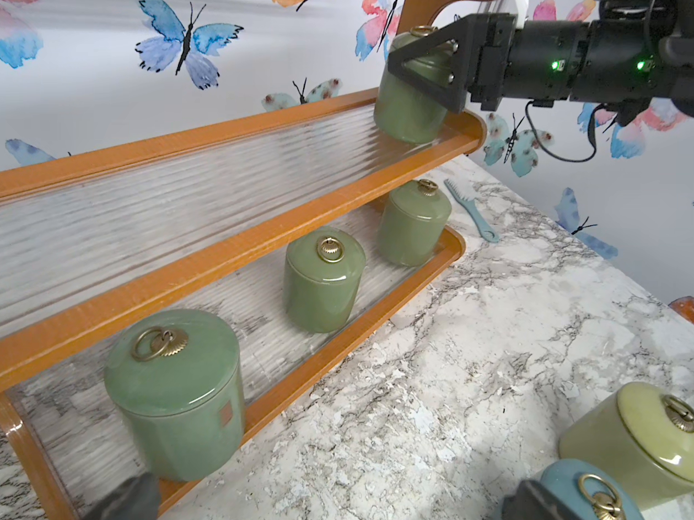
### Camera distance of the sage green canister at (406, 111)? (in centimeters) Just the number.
35.5

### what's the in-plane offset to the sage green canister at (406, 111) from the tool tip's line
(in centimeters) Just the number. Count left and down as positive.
[-7.5, -6.4]

